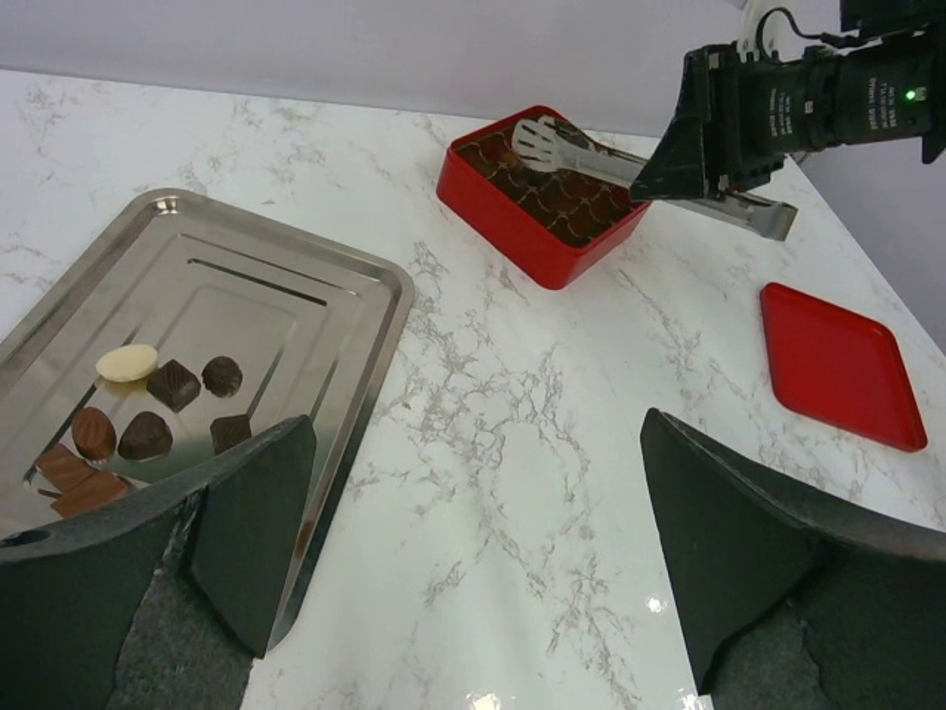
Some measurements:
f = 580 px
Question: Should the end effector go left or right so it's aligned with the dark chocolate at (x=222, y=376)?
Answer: left

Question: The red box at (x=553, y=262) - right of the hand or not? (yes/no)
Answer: yes

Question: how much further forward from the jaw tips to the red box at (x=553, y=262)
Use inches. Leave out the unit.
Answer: 14.0

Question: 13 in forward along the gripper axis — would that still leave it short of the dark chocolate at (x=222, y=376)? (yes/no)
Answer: no

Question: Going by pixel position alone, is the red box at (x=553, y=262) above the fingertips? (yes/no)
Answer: yes

